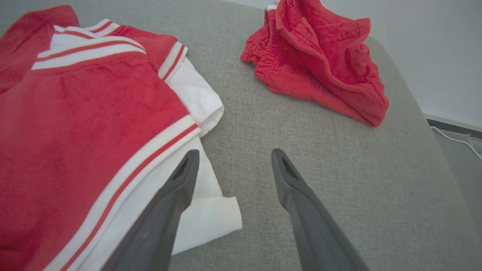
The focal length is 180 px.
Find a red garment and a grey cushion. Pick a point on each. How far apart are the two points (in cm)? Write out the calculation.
Red garment: pixel (307, 50), depth ≈ 16.4 cm
Grey cushion: pixel (374, 169), depth ≈ 18.0 cm
Difference in the image plane ≈ 13.3 cm
Depth difference = 18.0 − 16.4 = 1.6 cm
Distance = √(difference in the image plane² + depth difference²) = √(13.3² + 1.6²) = 13.4 cm
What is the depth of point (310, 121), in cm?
19.2
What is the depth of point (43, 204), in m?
0.107
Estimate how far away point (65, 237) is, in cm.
11.4
